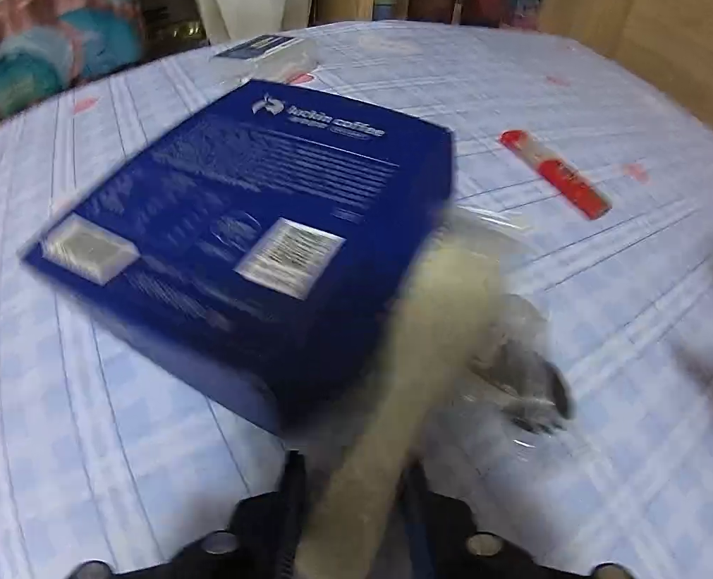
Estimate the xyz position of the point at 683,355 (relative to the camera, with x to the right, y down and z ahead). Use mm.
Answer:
(163, 26, 170)

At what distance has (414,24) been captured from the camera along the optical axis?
0.46 m

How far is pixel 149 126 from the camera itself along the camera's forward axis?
0.26m

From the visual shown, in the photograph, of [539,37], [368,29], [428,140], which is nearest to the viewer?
[428,140]

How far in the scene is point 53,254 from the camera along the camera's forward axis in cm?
12.3

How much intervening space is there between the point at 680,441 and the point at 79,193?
0.33 meters

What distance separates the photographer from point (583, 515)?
120 mm

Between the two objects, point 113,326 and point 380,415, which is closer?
point 380,415

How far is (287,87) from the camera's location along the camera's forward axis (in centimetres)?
20.4

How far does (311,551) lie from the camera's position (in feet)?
0.31

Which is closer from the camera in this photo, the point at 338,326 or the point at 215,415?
the point at 338,326

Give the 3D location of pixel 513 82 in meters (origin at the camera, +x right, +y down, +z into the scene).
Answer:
(0.146, -0.199, 0.359)

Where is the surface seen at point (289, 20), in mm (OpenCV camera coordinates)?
(-75, -317, 433)

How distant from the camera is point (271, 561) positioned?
0.223 feet

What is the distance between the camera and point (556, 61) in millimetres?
454

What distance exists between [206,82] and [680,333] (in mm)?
367

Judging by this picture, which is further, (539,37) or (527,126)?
(539,37)

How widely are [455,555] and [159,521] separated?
93 millimetres

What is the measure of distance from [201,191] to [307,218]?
43 millimetres

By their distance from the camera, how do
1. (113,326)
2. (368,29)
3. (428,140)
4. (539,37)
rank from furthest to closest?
1. (539,37)
2. (368,29)
3. (428,140)
4. (113,326)

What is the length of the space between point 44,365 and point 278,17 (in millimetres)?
437

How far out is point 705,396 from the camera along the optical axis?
0.15 metres

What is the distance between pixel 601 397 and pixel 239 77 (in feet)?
0.98
